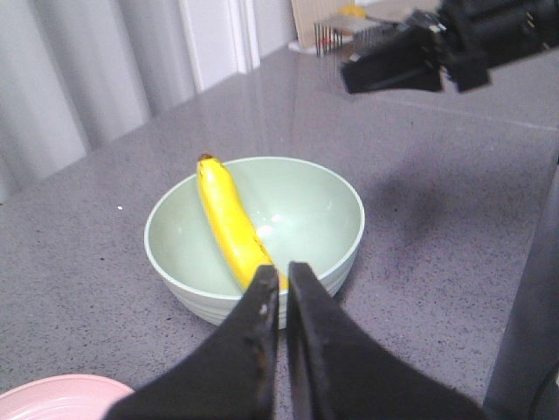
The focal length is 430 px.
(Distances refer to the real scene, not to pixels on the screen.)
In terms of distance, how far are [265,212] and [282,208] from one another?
0.80 inches

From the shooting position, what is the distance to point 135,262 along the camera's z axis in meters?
0.479

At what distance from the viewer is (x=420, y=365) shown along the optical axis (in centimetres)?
36.7

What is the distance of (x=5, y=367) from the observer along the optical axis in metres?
0.380

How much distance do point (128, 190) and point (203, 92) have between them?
1.099 ft

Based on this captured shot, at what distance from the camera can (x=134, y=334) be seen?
15.84 inches

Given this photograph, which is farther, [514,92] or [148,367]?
[514,92]

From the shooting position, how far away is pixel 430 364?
0.367 meters

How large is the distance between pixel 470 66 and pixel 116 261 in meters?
0.400

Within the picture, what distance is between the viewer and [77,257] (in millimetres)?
489

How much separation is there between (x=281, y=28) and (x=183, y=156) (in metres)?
0.494

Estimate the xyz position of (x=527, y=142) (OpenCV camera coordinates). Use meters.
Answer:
(0.370, -0.075, 0.651)

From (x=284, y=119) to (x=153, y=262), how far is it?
18.17 inches

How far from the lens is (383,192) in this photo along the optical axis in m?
0.567

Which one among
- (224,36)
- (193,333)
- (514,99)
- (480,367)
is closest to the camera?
(480,367)

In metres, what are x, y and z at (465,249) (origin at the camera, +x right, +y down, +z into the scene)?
(0.202, 0.062, 0.475)

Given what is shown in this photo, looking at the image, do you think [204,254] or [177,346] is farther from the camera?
[204,254]

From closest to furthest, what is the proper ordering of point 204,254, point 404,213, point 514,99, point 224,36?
point 204,254 → point 404,213 → point 514,99 → point 224,36

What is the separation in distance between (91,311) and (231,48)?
631 mm

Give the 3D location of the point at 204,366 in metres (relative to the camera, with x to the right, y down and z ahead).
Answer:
(-0.011, 0.026, 0.065)

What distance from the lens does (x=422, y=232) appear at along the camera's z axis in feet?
1.645

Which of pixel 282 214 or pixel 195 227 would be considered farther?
pixel 282 214

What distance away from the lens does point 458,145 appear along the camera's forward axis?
65.5 cm
